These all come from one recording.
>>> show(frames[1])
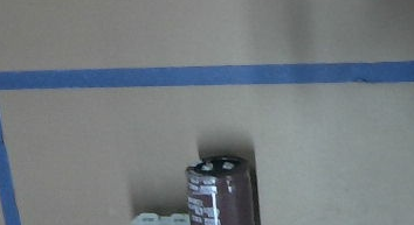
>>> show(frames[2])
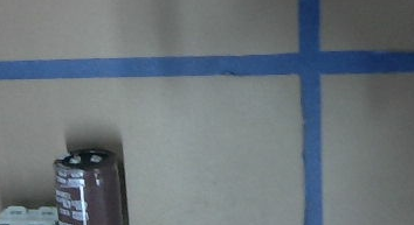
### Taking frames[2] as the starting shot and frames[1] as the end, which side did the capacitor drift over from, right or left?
left

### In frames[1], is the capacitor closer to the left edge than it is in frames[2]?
no

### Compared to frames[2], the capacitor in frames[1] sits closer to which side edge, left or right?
right

